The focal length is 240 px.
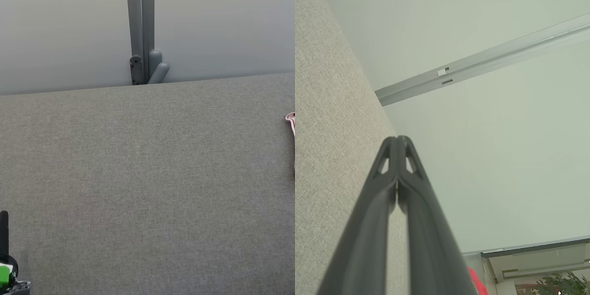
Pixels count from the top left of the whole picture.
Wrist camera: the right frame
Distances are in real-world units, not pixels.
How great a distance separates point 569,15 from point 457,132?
456 mm

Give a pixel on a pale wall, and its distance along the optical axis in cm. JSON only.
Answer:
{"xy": [538, 157], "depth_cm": 96.0}

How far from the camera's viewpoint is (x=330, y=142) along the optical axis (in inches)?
9.20

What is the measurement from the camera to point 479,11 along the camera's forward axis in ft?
2.076

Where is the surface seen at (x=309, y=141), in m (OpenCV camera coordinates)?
(-0.124, -0.005, 0.201)

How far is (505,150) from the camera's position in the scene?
0.937 metres

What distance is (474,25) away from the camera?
65.4 centimetres

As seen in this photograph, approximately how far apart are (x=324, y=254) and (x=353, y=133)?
14.7 centimetres

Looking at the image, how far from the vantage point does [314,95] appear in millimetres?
221

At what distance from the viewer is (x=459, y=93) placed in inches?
30.84

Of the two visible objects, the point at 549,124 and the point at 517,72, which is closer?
the point at 517,72

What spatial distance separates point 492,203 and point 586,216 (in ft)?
1.344

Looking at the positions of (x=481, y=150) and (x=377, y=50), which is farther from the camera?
(x=481, y=150)

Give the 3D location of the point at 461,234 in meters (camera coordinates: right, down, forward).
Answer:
(0.090, 0.426, 1.225)

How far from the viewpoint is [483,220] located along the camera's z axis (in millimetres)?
1177

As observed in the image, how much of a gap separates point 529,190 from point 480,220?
26.8 centimetres

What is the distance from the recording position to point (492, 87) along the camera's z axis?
30.69 inches

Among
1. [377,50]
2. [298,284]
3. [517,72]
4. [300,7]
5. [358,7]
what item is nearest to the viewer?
[298,284]
